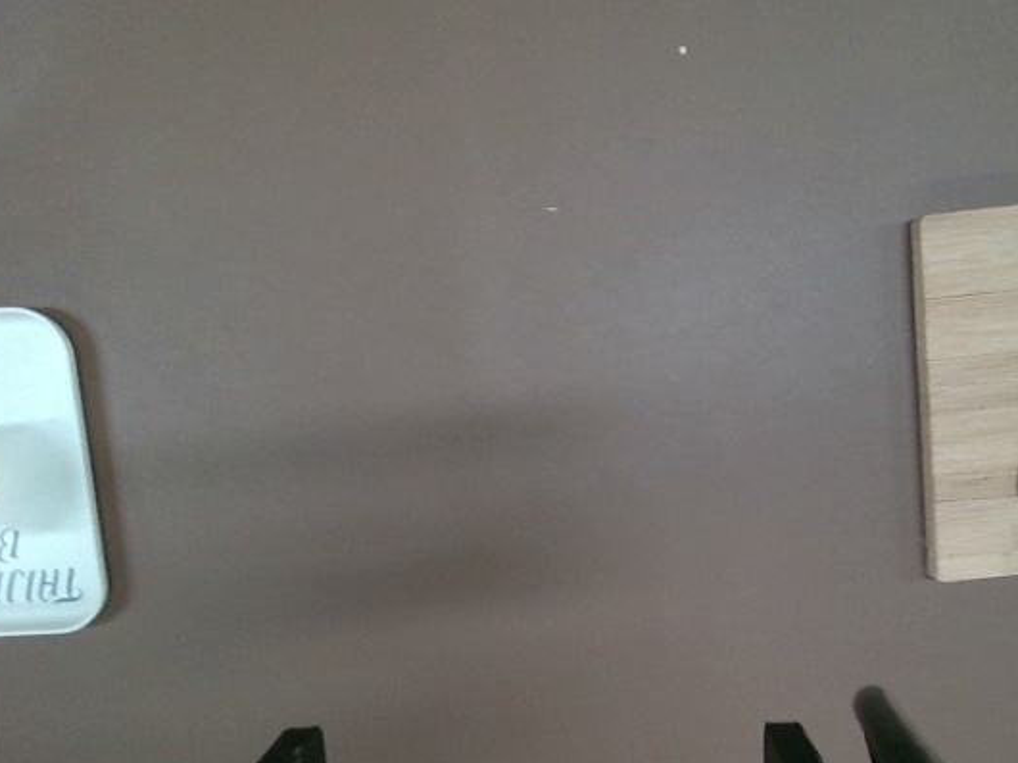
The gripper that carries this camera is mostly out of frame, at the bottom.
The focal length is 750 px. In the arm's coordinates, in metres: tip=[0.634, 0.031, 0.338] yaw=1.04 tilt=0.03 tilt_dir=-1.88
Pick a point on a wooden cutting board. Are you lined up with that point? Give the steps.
Wooden cutting board: pixel (982, 260)
Going straight down, the gripper lands at: (586, 491)
Offset right in the image ≈ 0.248 m
Offset up in the image ≈ 0.146 m
Image right, in the arm's axes = (cos(yaw), sin(yaw)) = (cos(1.04), sin(1.04)) = (0.506, 0.862)
Image up, in the arm's axes = (-sin(yaw), cos(yaw)) = (-0.862, 0.506)
Move = offset right · image right + offset up · image up = 0.248 · (0.506, 0.862) + 0.146 · (-0.862, 0.506) = (0.000, 0.288) m
New position = tip + move = (0.634, 0.031) + (0.000, 0.288) = (0.634, 0.319) m
Distance to move = √(0.000² + 0.288²) = 0.288 m
Lined up (within 0.02 m)? 0.288 ≥ 0.02, so no
